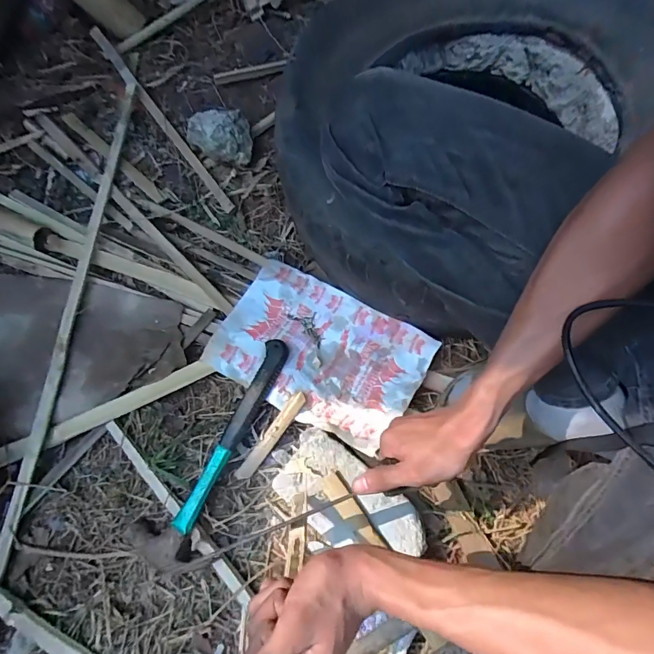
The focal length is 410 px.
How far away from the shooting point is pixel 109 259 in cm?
70.5

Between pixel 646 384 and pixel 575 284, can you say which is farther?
pixel 646 384

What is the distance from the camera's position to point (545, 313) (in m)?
0.33

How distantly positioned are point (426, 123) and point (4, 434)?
2.371 feet

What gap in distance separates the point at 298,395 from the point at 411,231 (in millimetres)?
302

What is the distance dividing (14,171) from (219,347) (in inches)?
20.94

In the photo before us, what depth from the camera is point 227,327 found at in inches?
25.18

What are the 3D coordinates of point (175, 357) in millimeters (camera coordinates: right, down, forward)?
(-238, 47, 642)

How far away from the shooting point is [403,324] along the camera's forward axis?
616mm

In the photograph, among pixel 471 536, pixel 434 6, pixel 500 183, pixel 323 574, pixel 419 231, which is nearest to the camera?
pixel 323 574

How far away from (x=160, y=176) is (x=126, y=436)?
465mm

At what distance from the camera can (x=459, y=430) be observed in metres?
0.38

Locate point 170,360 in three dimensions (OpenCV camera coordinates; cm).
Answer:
(-24.5, 5.2, 64.1)

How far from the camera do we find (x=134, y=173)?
75.4 centimetres

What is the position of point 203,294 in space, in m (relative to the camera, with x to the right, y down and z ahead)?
(-0.205, -0.054, 0.682)

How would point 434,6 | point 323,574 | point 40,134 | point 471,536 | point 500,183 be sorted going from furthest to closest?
point 40,134
point 434,6
point 471,536
point 500,183
point 323,574

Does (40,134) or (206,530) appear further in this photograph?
(40,134)

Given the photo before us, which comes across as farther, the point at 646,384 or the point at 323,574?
the point at 646,384

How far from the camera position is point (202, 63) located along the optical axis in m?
0.83

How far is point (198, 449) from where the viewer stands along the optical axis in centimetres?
60.2

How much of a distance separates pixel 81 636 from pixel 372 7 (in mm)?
984

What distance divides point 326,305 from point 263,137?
361 millimetres

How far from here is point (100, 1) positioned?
852mm
